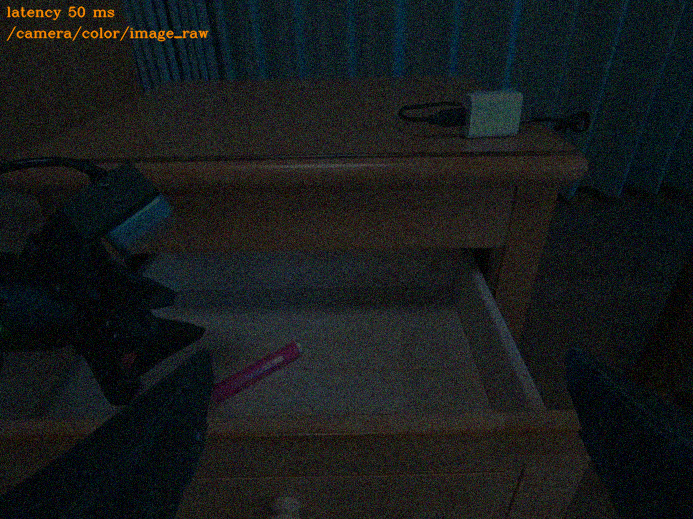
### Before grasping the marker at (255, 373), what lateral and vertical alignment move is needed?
The lateral and vertical move bringing the gripper in line with the marker at (255, 373) is 9.6 cm left and 22.4 cm down.

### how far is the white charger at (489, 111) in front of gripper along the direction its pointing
Depth-wise, along the approach, the white charger at (489, 111) lies in front of the fingers by 32.1 cm.

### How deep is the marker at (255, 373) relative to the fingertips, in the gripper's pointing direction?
In the pointing direction, the distance still to close between the jaws and the marker at (255, 373) is 22.5 cm.

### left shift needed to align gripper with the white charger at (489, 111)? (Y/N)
N

